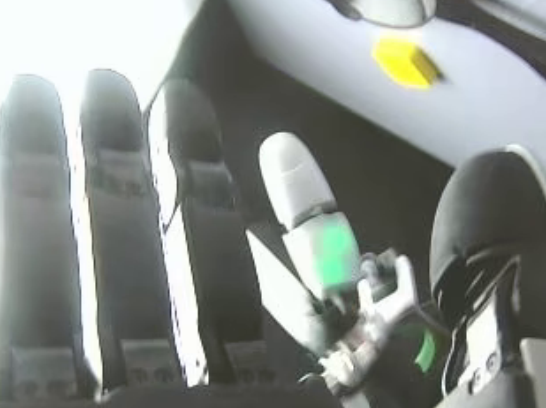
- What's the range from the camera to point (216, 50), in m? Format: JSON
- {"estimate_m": 0.785}
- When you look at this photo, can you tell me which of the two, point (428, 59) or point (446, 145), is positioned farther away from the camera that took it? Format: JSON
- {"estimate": "point (446, 145)"}
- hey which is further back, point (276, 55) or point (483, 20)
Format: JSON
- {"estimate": "point (276, 55)"}
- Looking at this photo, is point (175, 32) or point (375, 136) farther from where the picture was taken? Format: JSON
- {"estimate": "point (375, 136)"}
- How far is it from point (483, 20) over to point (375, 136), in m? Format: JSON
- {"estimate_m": 0.457}
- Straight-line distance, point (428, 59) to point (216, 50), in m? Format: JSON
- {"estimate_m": 0.321}
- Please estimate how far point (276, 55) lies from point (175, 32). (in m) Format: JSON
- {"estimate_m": 0.157}
